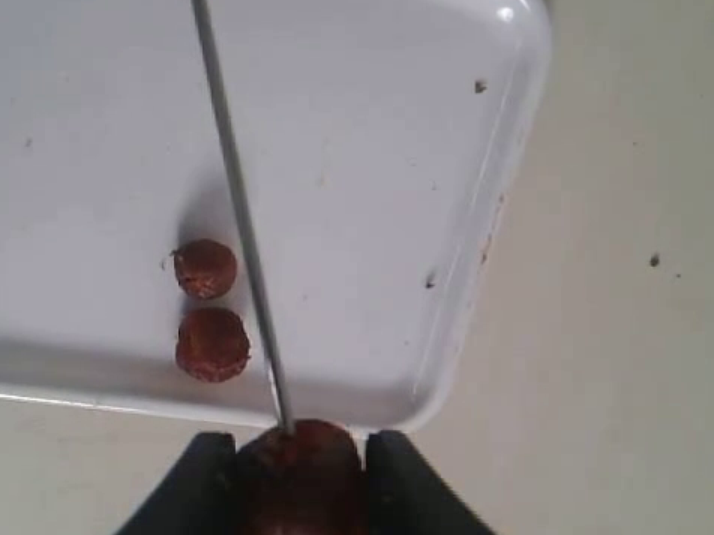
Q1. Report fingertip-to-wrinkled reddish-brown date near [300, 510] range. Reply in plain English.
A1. From the fingertips, the distance to the wrinkled reddish-brown date near [300, 510] comes to 1.0 centimeters.

